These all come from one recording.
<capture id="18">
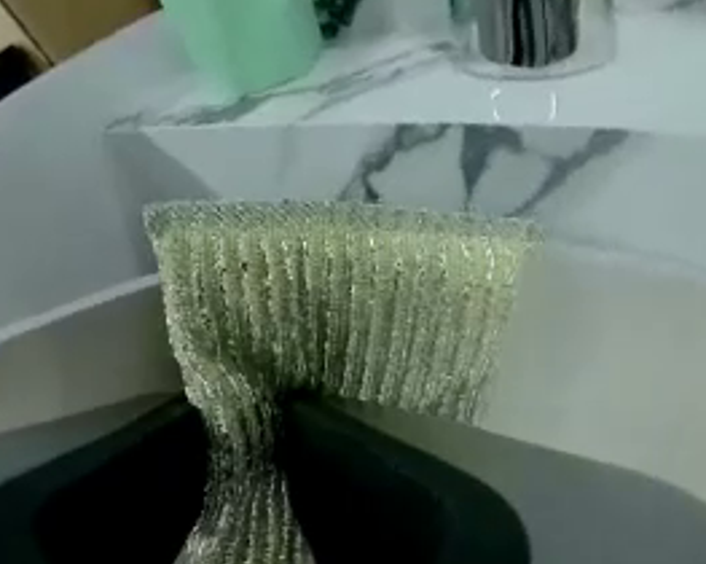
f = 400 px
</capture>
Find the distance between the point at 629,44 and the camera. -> 9.8 cm
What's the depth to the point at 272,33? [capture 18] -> 12.9 cm
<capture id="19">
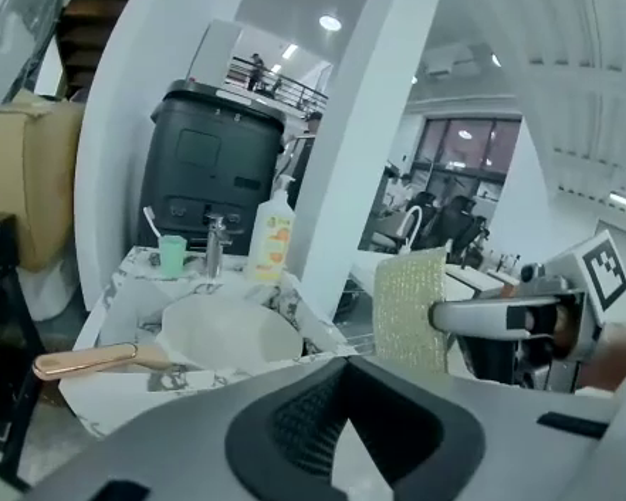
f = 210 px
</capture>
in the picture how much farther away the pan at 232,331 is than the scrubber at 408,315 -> 36.7 cm
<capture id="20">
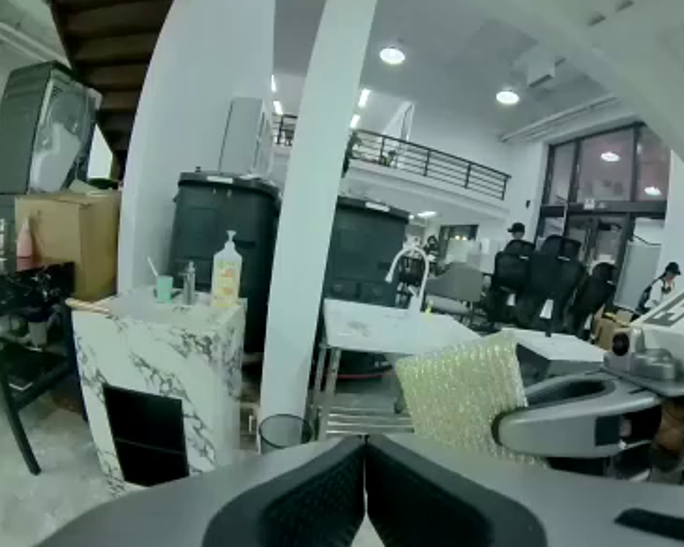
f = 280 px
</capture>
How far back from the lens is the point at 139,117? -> 120.0 cm
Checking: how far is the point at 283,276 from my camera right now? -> 116.8 cm
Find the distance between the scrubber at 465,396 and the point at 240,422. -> 138.7 cm
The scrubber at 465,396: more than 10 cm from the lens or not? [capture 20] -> yes
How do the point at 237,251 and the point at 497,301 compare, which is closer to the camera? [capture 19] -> the point at 497,301
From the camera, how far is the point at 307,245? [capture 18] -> 11.0 cm
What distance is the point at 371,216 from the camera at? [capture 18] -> 11.4 cm
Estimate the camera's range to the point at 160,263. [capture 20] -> 157.7 cm
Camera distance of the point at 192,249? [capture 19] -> 88.0 cm
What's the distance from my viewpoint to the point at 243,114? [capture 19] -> 77.4 cm
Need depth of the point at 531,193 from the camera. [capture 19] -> 328.2 cm
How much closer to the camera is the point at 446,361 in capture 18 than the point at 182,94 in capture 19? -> 52.8 cm
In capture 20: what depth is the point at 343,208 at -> 146.3 cm
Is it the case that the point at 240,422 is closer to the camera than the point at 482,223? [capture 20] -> yes
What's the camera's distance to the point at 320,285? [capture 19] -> 84.9 cm
